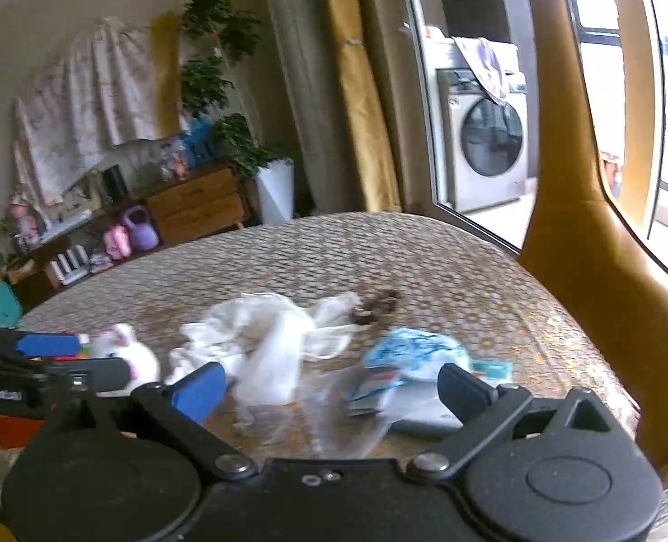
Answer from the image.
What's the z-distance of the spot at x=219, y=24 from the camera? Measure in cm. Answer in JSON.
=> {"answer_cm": 137.7}
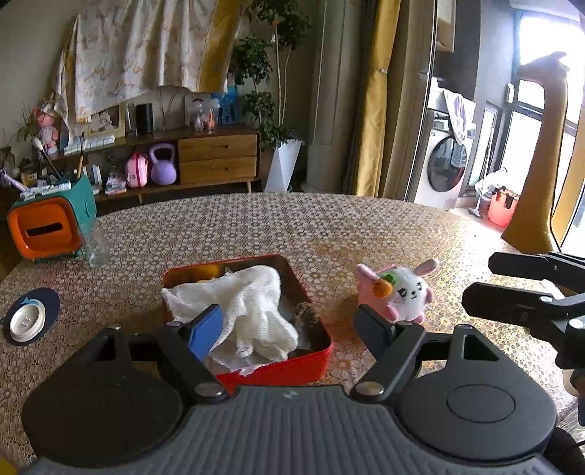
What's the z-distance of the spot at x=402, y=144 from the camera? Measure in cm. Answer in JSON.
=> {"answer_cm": 161.5}
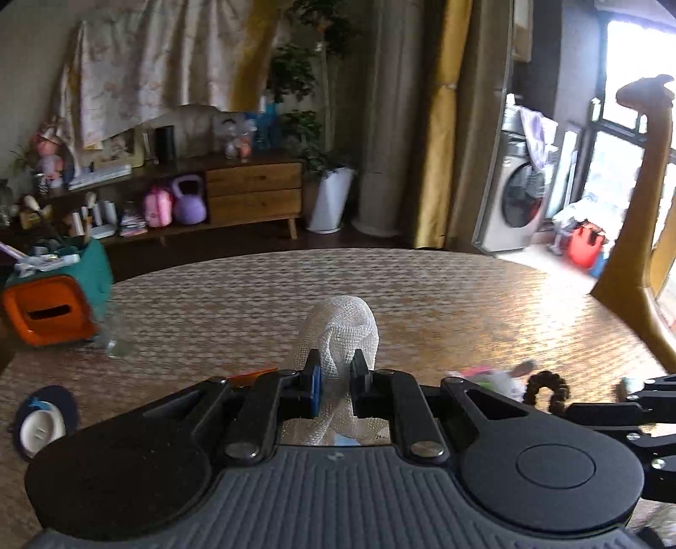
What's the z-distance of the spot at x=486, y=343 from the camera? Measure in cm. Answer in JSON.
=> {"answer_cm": 49.1}
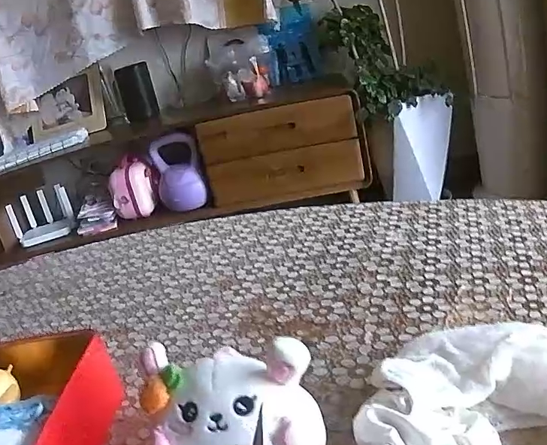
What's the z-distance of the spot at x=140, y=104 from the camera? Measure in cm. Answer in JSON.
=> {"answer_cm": 200.8}
